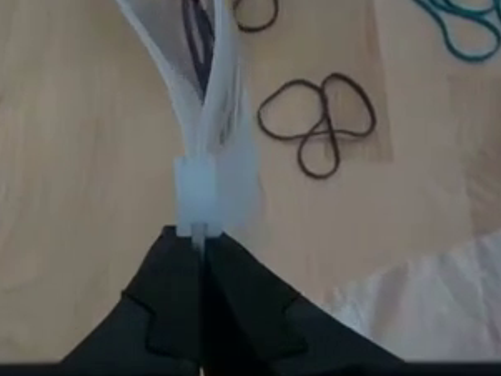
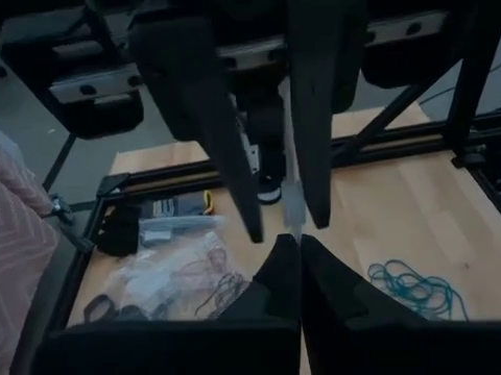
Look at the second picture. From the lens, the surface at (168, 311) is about 51.6 centimeters away.
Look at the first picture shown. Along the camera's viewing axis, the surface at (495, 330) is 33.4 centimeters out.
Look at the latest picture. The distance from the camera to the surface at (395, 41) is 14.6 centimeters.
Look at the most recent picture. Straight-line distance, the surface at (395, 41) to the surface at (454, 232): 47.7 centimeters.
